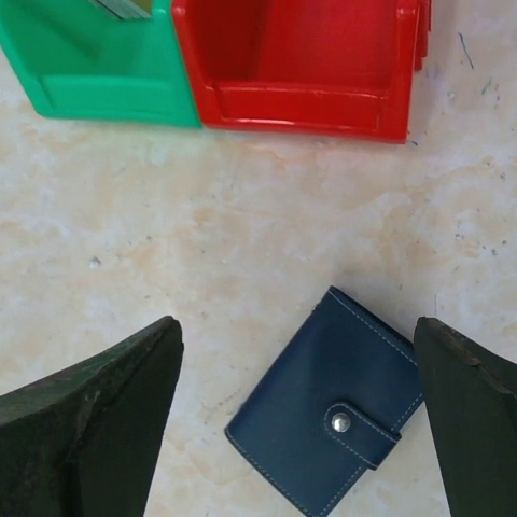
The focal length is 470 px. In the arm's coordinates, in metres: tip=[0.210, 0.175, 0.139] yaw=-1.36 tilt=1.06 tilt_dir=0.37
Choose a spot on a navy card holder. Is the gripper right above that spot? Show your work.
Navy card holder: pixel (336, 397)
Going straight down, the gripper lands at: (356, 333)
Gap right in the picture ≈ -0.011 m
Gap up in the picture ≈ -0.034 m
Picture right, in the arm's axes = (cos(yaw), sin(yaw)) = (cos(-1.36), sin(-1.36)) = (0.209, -0.978)
Picture up, in the arm's axes = (-sin(yaw), cos(yaw)) = (0.978, 0.209)
Move = gap right × picture right + gap up × picture up = -0.011 × (0.209, -0.978) + (-0.034) × (0.978, 0.209) = (-0.036, 0.004) m
New position = tip + move = (0.210, 0.175) + (-0.036, 0.004) = (0.174, 0.179) m
Distance to move = √((-0.036)² + 0.004²) = 0.036 m
Lined up (within 0.02 m)? 0.036 ≥ 0.02, so no
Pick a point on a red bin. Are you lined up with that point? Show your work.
Red bin: pixel (301, 65)
Going straight down, the gripper lands at: (356, 333)
Gap right in the picture ≈ -0.033 m
Gap up in the picture ≈ 0.166 m
Picture right, in the arm's axes = (cos(yaw), sin(yaw)) = (cos(-1.36), sin(-1.36)) = (0.209, -0.978)
Picture up, in the arm's axes = (-sin(yaw), cos(yaw)) = (0.978, 0.209)
Move = gap right × picture right + gap up × picture up = -0.033 × (0.209, -0.978) + 0.166 × (0.978, 0.209) = (0.155, 0.067) m
New position = tip + move = (0.210, 0.175) + (0.155, 0.067) = (0.365, 0.242) m
Distance to move = √(0.155² + 0.067²) = 0.169 m
Lined up (within 0.02 m)? 0.169 ≥ 0.02, so no
